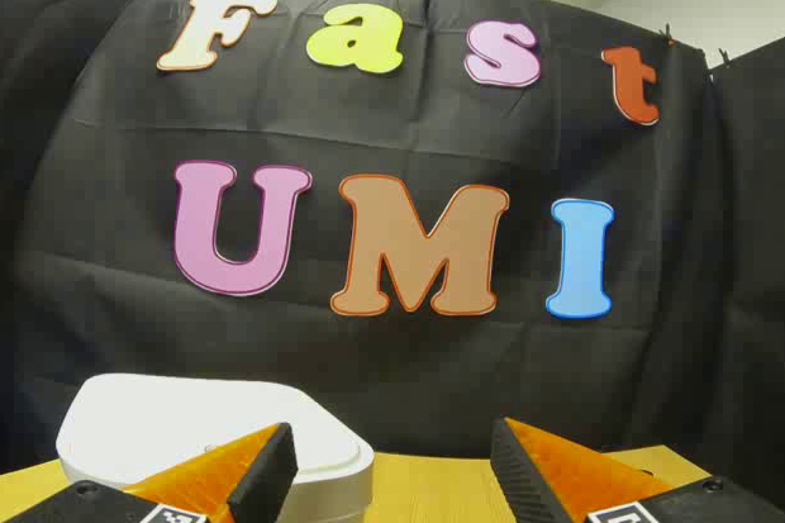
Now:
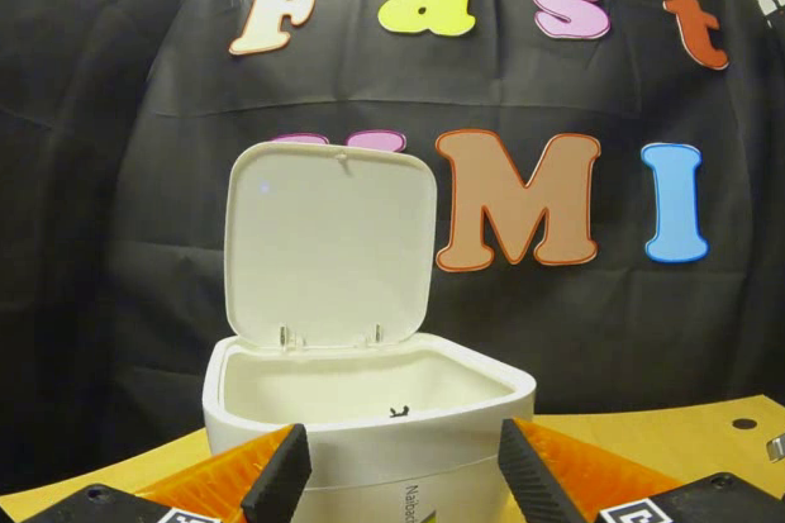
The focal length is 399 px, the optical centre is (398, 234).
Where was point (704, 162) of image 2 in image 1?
[616, 220]
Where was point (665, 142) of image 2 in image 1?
[578, 198]
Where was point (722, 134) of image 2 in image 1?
[639, 192]
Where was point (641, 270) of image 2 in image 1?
[540, 324]
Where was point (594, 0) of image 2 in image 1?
[529, 46]
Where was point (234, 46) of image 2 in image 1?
[162, 61]
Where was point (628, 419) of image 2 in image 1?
hidden
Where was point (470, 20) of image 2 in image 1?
[397, 58]
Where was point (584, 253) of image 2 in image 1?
[482, 305]
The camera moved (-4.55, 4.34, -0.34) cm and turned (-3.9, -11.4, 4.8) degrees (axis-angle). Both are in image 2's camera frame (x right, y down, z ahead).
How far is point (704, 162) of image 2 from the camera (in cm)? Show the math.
In image 1: (616, 220)
Lens distortion: too large to triangulate
Depth by eye ≈ 66.3 cm
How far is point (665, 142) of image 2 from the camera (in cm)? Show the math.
In image 1: (578, 198)
Lens distortion: too large to triangulate
Depth by eye ≈ 68.9 cm
